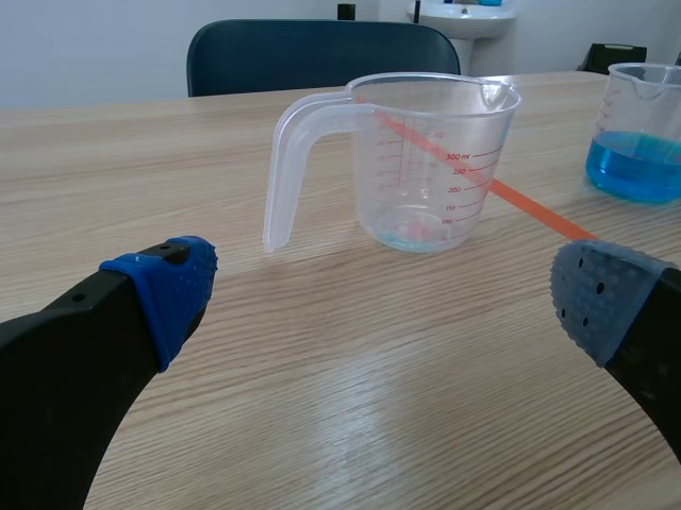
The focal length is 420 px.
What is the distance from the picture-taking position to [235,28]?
61.3 centimetres

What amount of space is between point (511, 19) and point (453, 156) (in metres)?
2.36

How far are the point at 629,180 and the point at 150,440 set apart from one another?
349 millimetres

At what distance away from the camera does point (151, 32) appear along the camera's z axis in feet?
4.17

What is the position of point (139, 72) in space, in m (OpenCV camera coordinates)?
(-0.645, -0.601, 1.308)

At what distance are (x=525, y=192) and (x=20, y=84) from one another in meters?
1.47

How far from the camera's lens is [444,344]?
0.19 m

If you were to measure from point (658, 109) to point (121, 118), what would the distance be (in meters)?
0.49

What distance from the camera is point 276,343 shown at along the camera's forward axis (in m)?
0.19

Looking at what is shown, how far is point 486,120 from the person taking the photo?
195 mm

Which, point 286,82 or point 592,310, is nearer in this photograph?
point 592,310

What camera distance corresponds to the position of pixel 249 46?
62.4 centimetres

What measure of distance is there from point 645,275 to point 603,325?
0.053 feet

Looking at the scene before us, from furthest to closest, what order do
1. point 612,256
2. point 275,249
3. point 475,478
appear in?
point 275,249
point 475,478
point 612,256

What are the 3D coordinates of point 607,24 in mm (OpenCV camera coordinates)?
(1395, -1265, 2198)

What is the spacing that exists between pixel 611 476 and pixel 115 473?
0.17 meters

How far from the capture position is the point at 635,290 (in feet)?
0.27

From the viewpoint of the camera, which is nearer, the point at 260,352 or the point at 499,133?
the point at 260,352

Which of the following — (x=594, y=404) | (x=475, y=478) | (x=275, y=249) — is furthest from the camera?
(x=275, y=249)

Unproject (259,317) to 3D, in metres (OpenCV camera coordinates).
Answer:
(-0.041, 0.027, 0.204)

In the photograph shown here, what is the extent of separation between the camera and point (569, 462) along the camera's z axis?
148 mm

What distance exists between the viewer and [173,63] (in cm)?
134.9

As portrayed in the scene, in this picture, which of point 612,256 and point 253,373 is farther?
point 253,373
